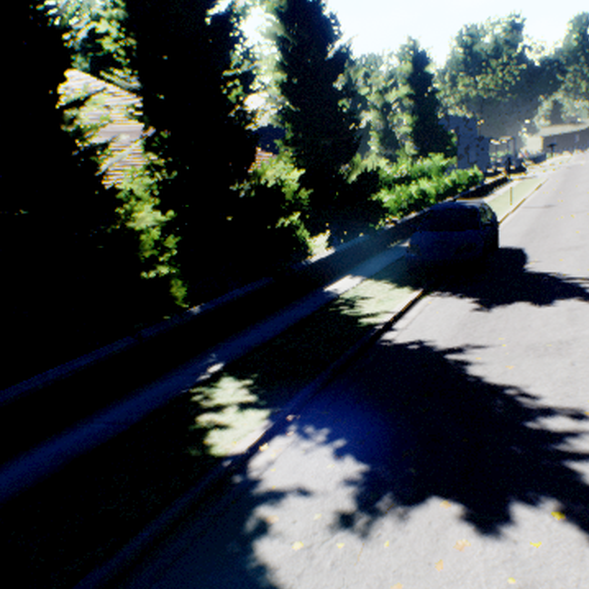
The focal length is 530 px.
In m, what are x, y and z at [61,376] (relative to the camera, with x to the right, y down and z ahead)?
(-3.37, 1.24, 7.97)

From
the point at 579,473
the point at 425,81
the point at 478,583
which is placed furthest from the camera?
the point at 425,81

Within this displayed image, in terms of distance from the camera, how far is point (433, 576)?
3.60 metres

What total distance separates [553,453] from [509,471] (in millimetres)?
529

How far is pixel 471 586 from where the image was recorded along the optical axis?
11.3 feet

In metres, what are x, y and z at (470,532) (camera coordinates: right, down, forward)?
(1.42, 1.92, 3.97)

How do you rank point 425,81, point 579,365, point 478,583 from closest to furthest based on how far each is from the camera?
point 478,583 → point 579,365 → point 425,81

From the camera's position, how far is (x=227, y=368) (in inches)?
353

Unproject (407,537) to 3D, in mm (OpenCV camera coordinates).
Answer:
(930, 1995, 4075)

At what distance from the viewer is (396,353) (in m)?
8.45

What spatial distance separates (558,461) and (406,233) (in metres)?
17.6

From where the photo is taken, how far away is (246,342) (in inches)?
409

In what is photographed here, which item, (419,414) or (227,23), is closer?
(419,414)

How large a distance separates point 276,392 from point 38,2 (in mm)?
7281

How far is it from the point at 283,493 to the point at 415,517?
4.64 ft

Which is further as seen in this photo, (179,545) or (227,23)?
(227,23)

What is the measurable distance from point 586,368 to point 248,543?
4830mm

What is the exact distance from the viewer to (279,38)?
1793cm

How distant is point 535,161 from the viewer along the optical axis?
7060cm

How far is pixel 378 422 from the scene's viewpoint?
243 inches

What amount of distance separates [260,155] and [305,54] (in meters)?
4.26

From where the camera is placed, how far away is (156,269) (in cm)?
979

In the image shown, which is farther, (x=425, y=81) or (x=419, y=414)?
(x=425, y=81)
